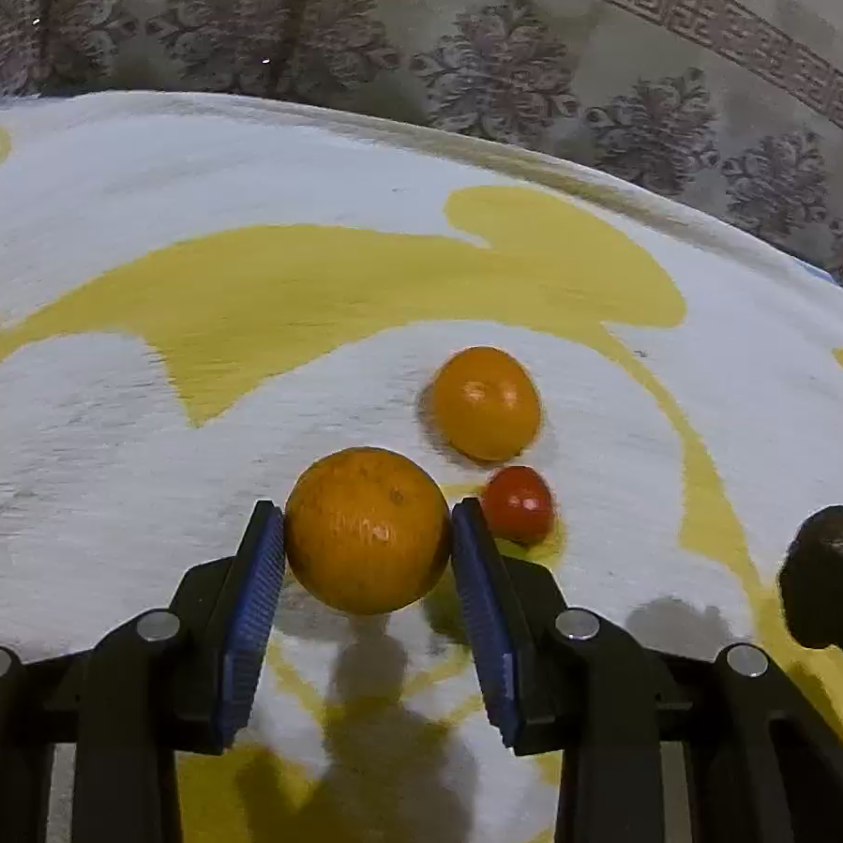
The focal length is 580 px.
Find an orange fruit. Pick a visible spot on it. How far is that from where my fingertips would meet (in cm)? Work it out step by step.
Where the fingertips would meet: at (365, 520), depth ≈ 13.1 cm
Orange fruit: at (365, 518), depth ≈ 11.4 cm
Ahead = object depth - fingertip depth = 11.4 - 13.1 = -1.7 cm
Right of the fingertips ≈ 0.0 cm
Down from the fingertips ≈ -0.5 cm
Total distance = √(ahead² + right² + down²) = √((-1.7)² + 0.0² + (-0.5)²) = 1.8 cm
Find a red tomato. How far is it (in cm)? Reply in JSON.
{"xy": [516, 501], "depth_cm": 17.0}
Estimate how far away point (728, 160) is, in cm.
43.3
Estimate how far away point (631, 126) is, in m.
0.413
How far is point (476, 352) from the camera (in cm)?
20.1
